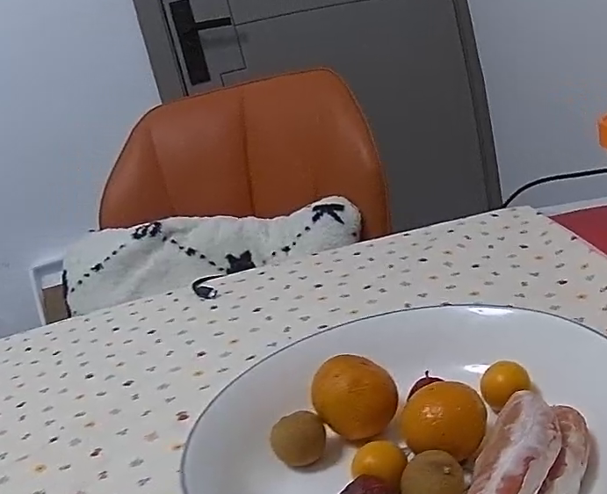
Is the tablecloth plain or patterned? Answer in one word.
Patterned
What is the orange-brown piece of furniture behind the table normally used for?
Sitting on
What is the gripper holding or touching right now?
No gripper is visible in the photo, and nothing is seen being held.
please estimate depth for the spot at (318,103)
98.7 cm
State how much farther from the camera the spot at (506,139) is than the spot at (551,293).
131.6 cm
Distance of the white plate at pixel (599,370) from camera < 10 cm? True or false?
false
